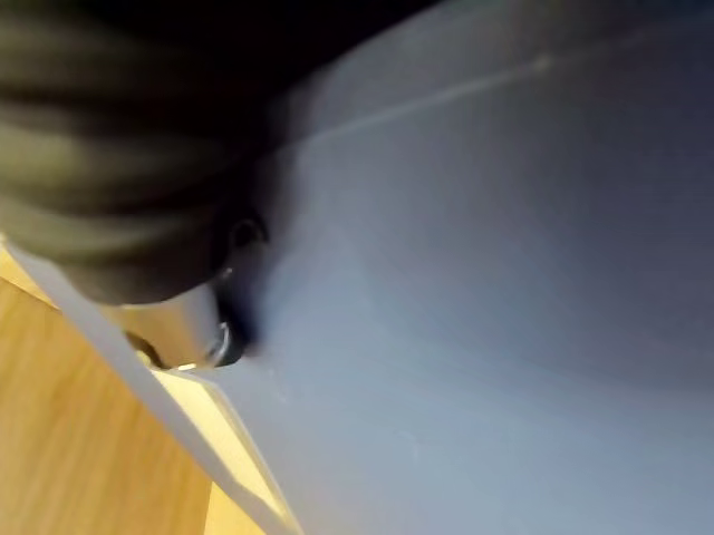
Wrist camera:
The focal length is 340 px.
**Question:** please estimate depth for the spot at pixel <472, 208>
Measure in cm. Answer in JSON.
**Answer:** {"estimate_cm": 7.5}

**Question:** Depth to the spot at pixel <560, 388>, please. Measure in cm. Answer in JSON.
**Answer:** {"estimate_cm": 9.2}

**Question:** Who's closer to the camera, the spot at pixel <615, 162> or the spot at pixel <261, 337>? Answer in JSON.
**Answer:** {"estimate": "spot at pixel <615, 162>"}

